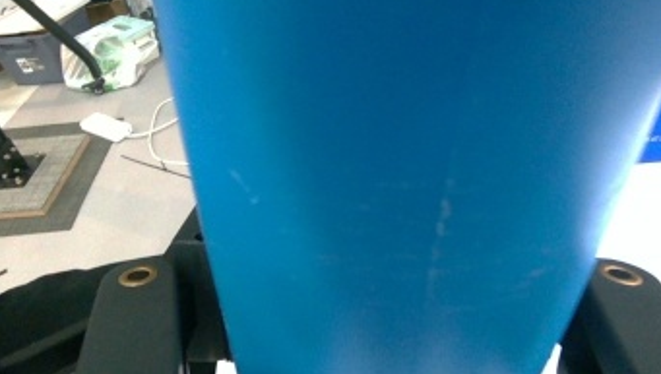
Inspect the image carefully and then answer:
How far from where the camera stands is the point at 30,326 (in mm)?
362

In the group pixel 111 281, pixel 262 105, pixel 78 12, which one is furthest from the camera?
pixel 78 12

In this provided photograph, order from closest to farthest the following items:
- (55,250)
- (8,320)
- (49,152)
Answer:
1. (8,320)
2. (55,250)
3. (49,152)

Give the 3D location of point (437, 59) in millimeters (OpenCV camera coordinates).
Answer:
(9, -11, 35)

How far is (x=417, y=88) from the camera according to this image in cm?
3.6

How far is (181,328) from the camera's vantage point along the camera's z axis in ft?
0.210

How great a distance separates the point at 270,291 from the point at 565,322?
4.5cm

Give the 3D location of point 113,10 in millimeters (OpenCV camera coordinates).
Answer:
(-1314, -1070, 2465)

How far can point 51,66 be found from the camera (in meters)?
1.980

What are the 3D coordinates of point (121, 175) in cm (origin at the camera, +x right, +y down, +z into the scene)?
(-74.1, -4.2, 146.2)

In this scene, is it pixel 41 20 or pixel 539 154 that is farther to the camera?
pixel 41 20

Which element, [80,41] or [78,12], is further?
[78,12]

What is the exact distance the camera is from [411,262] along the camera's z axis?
47mm

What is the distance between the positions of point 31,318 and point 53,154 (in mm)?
1446

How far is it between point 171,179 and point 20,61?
1234 millimetres

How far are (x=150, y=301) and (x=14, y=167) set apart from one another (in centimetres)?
172.7

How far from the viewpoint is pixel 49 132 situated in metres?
1.678

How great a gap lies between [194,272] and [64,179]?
164.0 cm

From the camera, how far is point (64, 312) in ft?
1.216

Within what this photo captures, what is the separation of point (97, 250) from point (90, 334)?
4.309 feet

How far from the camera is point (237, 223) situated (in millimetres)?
48

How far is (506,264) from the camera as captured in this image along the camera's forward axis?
0.162 feet
